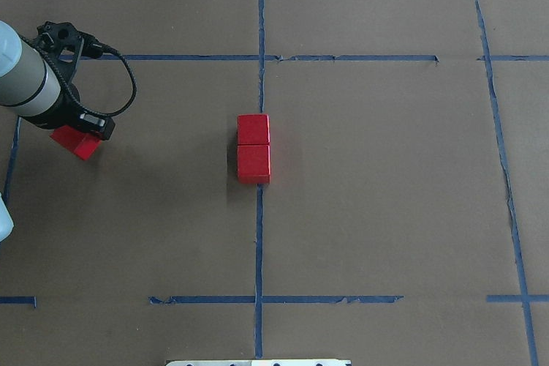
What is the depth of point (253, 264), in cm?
77.4
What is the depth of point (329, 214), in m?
0.799
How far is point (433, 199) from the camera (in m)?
0.815
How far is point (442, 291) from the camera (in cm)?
76.3
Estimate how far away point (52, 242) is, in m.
0.784
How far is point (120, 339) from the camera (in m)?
0.734
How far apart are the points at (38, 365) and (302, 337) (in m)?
0.374
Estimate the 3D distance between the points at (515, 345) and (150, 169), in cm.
60.6
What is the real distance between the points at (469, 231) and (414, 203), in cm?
9.3
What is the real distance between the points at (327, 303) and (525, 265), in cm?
30.7
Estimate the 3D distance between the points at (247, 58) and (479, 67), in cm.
40.6
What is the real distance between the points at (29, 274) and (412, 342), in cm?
57.3
